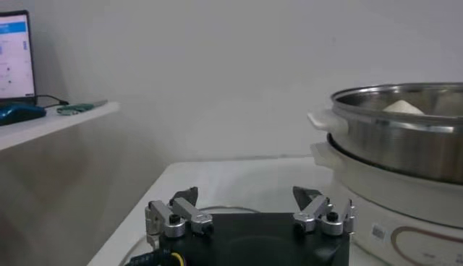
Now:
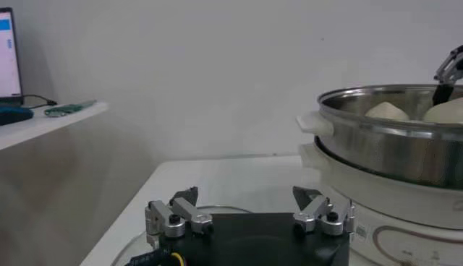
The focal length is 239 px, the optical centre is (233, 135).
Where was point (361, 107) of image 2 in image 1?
[376, 105]
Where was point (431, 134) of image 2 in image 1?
[452, 129]
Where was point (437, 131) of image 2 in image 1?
[459, 126]
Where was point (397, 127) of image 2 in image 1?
[415, 122]
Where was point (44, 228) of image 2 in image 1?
[54, 227]
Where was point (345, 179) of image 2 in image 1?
[360, 178]
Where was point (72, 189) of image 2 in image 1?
[82, 189]
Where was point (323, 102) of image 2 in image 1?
[336, 99]
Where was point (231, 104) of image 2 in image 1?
[241, 104]
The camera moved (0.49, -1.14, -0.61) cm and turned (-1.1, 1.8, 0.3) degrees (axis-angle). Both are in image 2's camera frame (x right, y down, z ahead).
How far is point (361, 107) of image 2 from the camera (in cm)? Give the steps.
Same point in image 1: (376, 105)
Lens distortion: small
Corrected for the turn = (376, 105) rotated by (1.1, -1.8, -0.3) degrees = (366, 100)
Parallax in y = 100 − 107 = -7 px, too small to triangulate
Depth by eye ≈ 48.4 cm
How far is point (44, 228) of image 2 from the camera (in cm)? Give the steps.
Same point in image 1: (54, 227)
Lens distortion: small
Corrected for the turn = (54, 227) rotated by (1.1, -1.8, -0.3) degrees = (44, 225)
Parallax in y = 225 − 228 = -3 px, too small to triangulate
Depth by eye ≈ 88.1 cm
